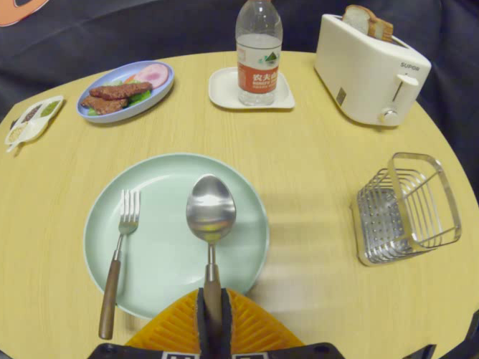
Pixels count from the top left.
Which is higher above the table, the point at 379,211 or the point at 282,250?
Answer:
the point at 379,211
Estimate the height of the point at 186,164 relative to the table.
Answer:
2.0 cm
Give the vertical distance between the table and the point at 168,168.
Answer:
1.6 cm
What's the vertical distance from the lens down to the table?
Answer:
24.6 cm
